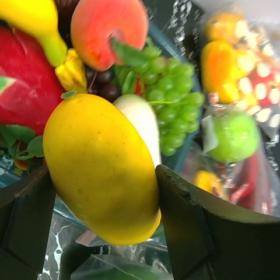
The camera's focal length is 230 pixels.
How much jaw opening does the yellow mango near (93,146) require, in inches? About 2.1 inches.
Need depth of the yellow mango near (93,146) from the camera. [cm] About 10.3 centimeters.
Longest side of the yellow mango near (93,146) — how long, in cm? About 8.8 centimeters.
